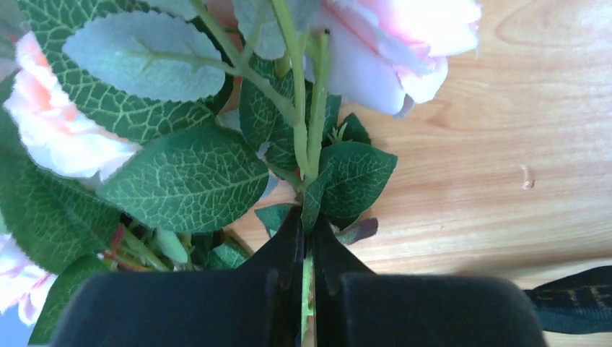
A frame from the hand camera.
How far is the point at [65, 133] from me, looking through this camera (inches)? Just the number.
3.1
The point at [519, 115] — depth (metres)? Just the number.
0.102
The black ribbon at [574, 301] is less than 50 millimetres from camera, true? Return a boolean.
False
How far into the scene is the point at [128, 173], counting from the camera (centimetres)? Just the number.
7.7
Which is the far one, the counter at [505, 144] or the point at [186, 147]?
counter at [505, 144]
